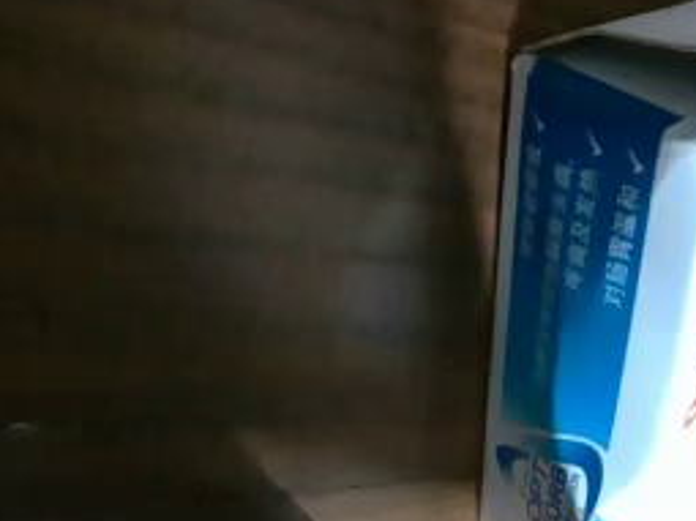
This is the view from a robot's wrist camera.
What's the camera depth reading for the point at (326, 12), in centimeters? 6.7
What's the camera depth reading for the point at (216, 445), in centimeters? 7.9
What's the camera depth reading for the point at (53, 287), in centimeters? 6.4
